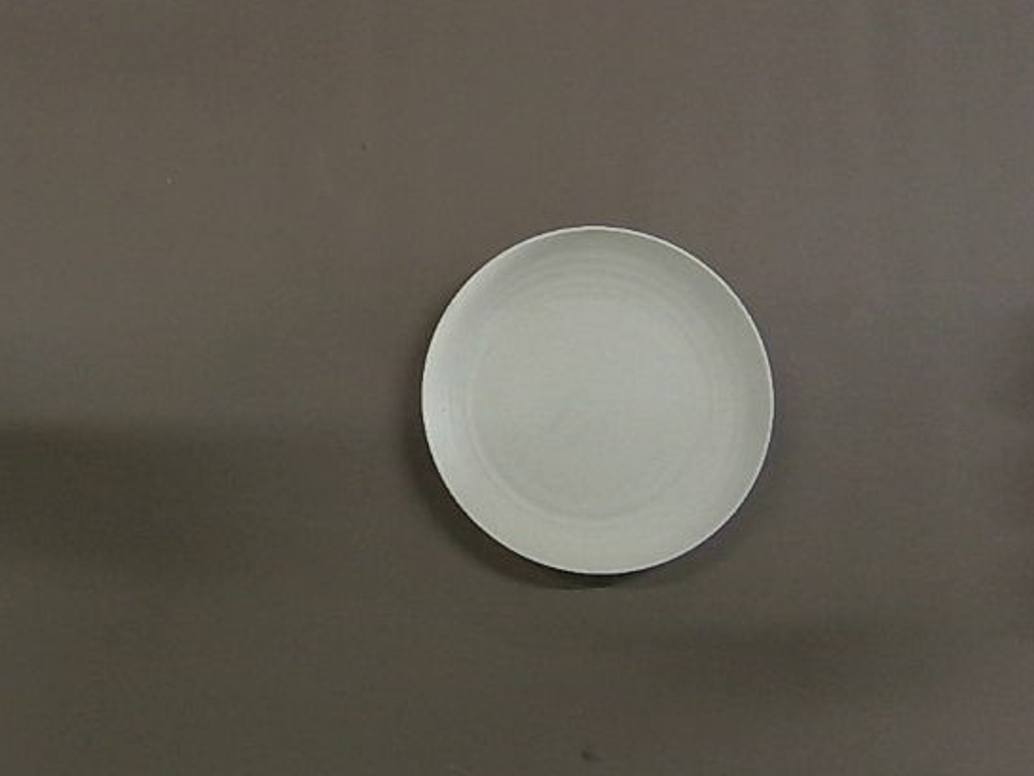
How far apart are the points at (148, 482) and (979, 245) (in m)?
0.579
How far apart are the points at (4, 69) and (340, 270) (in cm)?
26.8
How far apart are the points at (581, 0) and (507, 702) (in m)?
0.476
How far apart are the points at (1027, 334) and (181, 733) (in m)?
0.617
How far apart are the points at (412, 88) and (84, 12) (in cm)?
23.1
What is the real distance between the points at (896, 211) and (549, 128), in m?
0.240
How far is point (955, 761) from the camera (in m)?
0.840
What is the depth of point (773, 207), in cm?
87.8
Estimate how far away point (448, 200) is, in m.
0.876
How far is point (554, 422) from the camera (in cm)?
84.8
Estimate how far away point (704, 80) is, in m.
0.886
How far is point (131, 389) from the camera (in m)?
0.861
